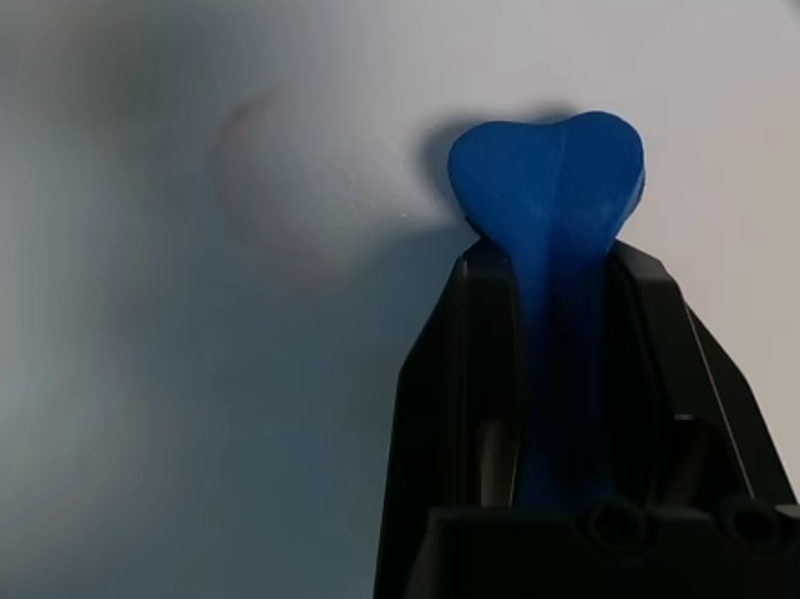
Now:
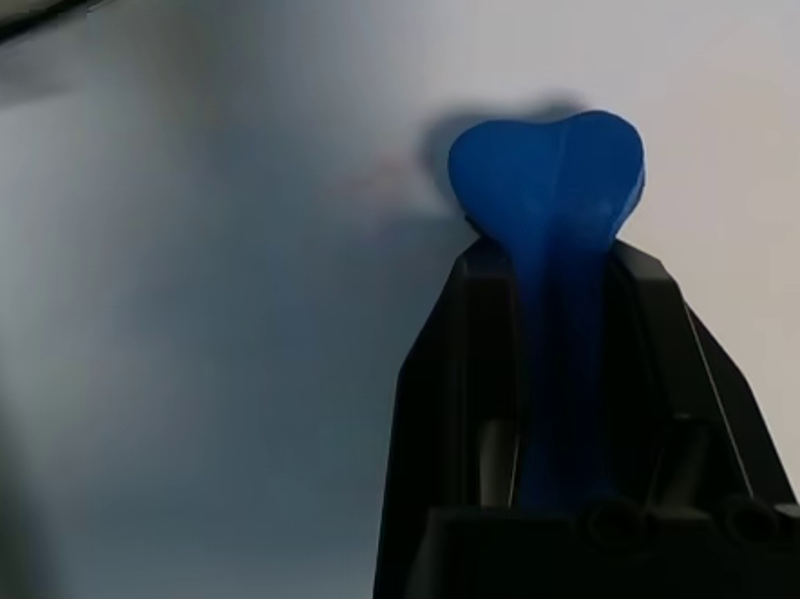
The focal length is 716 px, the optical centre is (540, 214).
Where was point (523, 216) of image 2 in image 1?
moved
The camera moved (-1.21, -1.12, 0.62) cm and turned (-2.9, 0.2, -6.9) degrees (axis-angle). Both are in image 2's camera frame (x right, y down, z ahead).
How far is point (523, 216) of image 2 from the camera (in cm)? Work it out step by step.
Match in image 1: it moved, so can't triangulate
Depth by eye ≈ 13.5 cm
